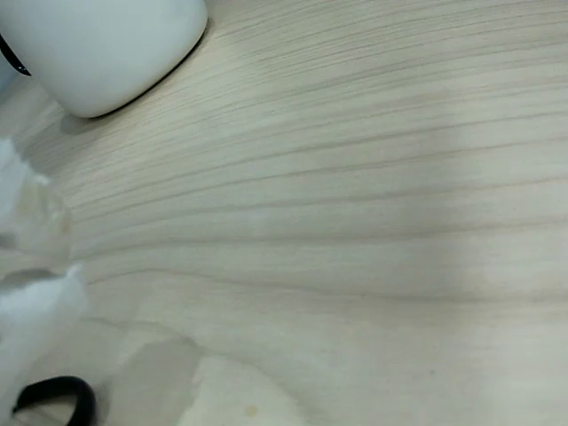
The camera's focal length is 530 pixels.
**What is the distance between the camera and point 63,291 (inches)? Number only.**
4.9

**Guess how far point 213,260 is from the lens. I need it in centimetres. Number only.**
10.4

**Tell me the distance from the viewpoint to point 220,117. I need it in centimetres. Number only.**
14.2

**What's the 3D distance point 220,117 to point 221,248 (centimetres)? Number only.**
5.0

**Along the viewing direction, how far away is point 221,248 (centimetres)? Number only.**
10.6

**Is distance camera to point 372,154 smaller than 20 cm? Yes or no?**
Yes.

